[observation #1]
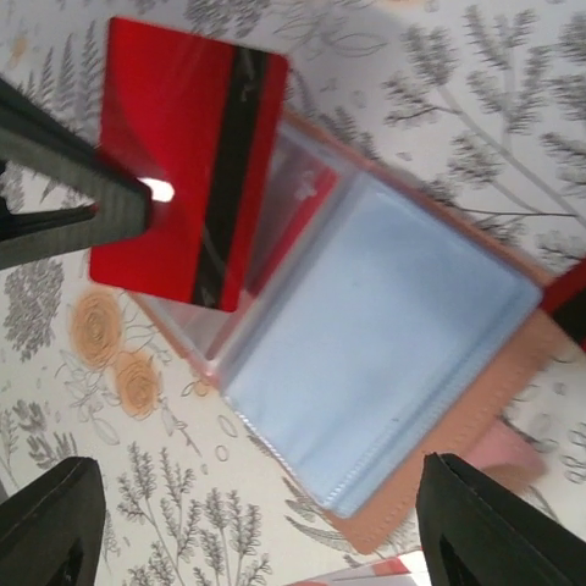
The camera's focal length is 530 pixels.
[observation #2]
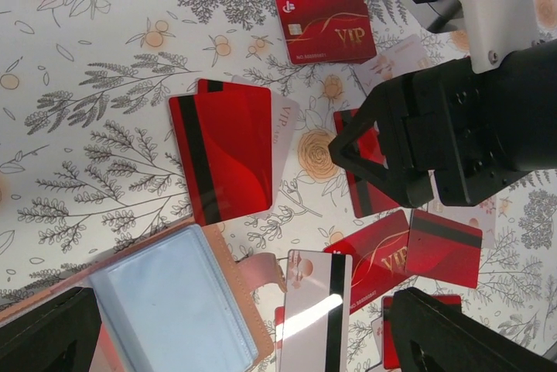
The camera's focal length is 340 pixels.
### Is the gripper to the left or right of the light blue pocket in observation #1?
left

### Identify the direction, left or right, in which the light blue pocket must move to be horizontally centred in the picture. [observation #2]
right

